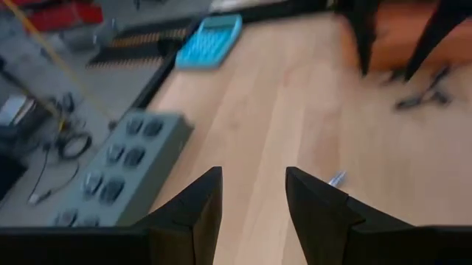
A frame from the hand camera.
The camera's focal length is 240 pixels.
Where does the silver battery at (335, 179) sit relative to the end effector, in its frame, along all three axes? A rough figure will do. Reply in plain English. 10 cm to the right, 8 cm down and 13 cm forward in the gripper frame.
